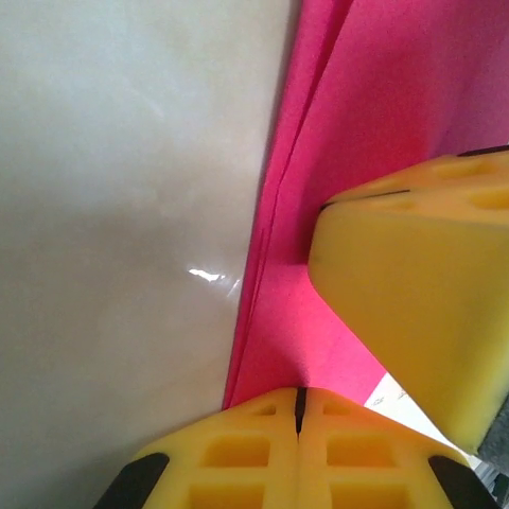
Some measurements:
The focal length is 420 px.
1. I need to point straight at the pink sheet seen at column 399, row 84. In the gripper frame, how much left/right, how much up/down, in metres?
Right 0.019 metres; up 0.067 metres.
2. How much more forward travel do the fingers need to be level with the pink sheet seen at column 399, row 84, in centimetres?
1.7 centimetres.
